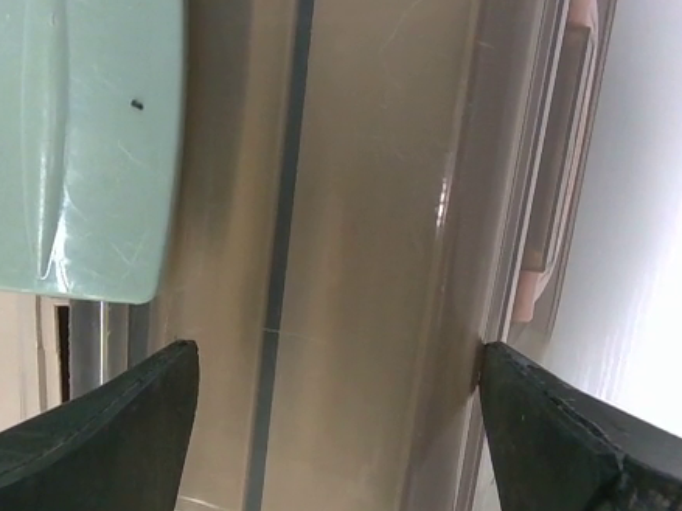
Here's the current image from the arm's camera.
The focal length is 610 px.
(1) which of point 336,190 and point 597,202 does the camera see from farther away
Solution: Between point 336,190 and point 597,202, the greater distance from the camera belongs to point 597,202.
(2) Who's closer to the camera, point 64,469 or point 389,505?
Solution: Checking point 64,469 against point 389,505, the one with less depth is point 64,469.
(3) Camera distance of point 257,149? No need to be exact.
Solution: The estimated depth of point 257,149 from the camera is 167 mm.
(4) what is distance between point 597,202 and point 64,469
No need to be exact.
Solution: The actual distance between point 597,202 and point 64,469 is close to 309 mm.
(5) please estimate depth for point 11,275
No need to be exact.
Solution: The estimated depth of point 11,275 from the camera is 162 mm.
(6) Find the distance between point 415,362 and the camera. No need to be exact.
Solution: Point 415,362 lies at roughly 149 mm from the camera.
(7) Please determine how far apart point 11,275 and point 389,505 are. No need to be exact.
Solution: Point 389,505 lies at a distance from point 11,275 of about 118 mm.
